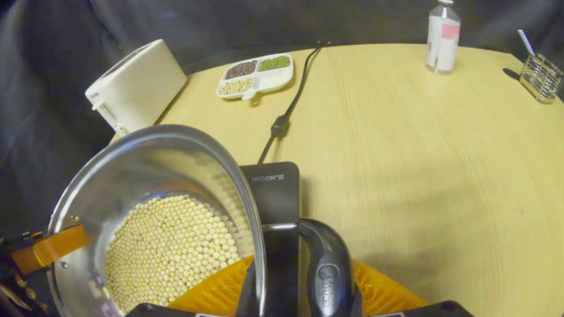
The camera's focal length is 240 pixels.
How far is the table at [444, 158] from me, looking through this camera?

23.5 cm

Checking: how far is the table at [444, 158] from the bottle at [442, 36]?

26.1 cm

Find the distance between the induction cooktop at [274, 183] and the camera.

21.4 cm

ok so the bottle at [442, 36] and the spot at pixel [335, 31], which one is further away from the camera in this shot

the spot at pixel [335, 31]

Distance between the induction cooktop at [274, 183] and the spot at pixel [335, 31] please

46.7 cm

Relative to the camera, is the spot at pixel [258, 101] nearer than the spot at pixel [452, 208]?

no

What is the direct line distance between the spot at pixel [307, 208] and the spot at pixel [447, 93]?

33.1 cm

